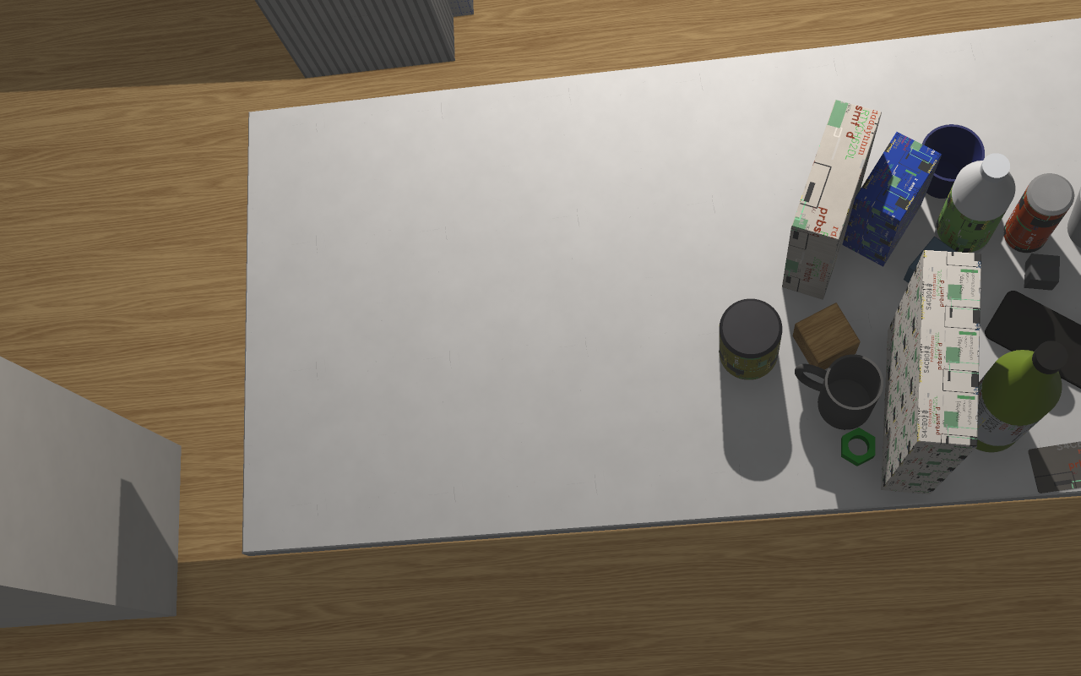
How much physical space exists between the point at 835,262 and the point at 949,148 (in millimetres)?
203

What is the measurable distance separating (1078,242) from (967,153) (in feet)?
0.574

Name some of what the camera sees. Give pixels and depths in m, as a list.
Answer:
- box [932,373]: 1.269 m
- mug [847,388]: 1.564 m

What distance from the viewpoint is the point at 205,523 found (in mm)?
2614

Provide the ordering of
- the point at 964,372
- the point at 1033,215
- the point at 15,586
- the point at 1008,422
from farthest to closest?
1. the point at 15,586
2. the point at 1033,215
3. the point at 1008,422
4. the point at 964,372

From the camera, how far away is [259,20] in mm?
2939

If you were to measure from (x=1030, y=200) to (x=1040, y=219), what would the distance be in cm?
2.8

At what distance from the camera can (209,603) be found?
2565 mm

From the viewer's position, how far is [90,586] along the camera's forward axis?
7.274 ft

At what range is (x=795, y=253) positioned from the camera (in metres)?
1.485

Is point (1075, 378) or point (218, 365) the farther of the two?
point (218, 365)

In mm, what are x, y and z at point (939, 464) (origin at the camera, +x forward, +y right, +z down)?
(1345, 424, 134)

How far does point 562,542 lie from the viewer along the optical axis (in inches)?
98.63

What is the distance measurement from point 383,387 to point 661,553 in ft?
3.286

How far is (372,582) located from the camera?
2.533 metres

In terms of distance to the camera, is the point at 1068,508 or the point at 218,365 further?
the point at 218,365

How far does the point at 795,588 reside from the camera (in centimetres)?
242.2

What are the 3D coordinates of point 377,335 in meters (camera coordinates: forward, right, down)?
(1.670, -0.215, -0.004)
